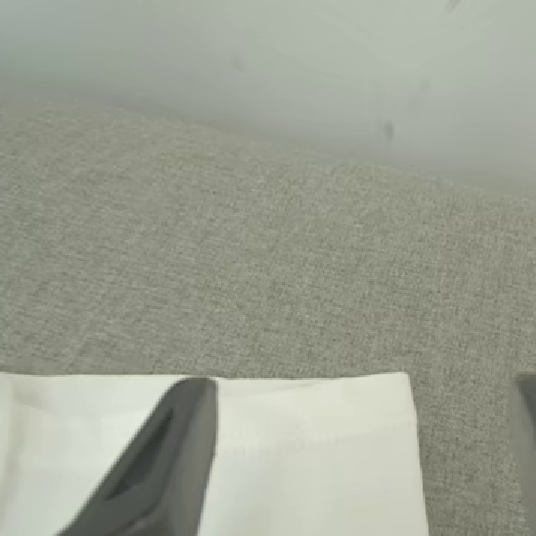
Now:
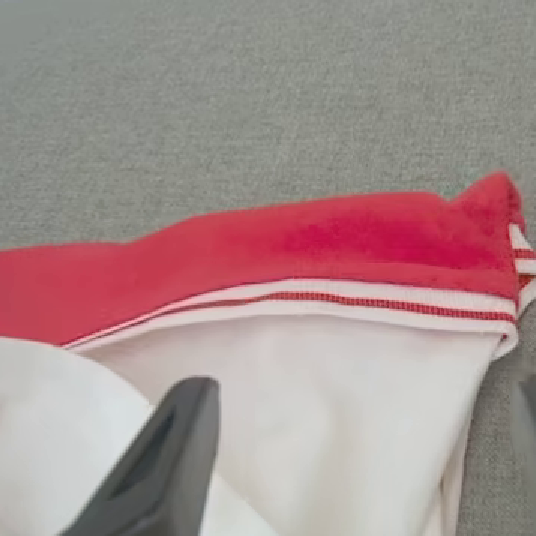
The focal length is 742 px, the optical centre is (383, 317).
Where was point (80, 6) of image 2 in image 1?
out of view
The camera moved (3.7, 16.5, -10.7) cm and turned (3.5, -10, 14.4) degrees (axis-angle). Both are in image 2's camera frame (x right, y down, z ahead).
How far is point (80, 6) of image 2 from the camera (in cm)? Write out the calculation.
Same point in image 1: out of view, so can't triangulate
Estimated depth ≈ 36.5 cm
